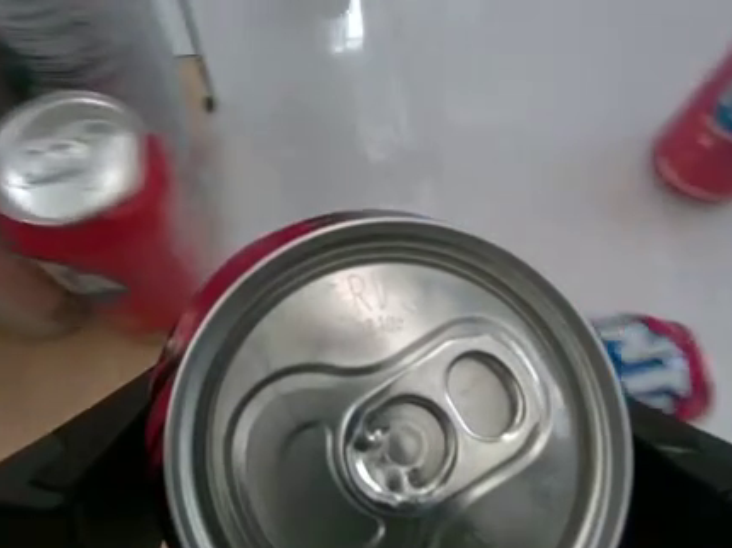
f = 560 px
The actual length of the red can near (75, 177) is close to 4 inches.
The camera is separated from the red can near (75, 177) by 7 inches.
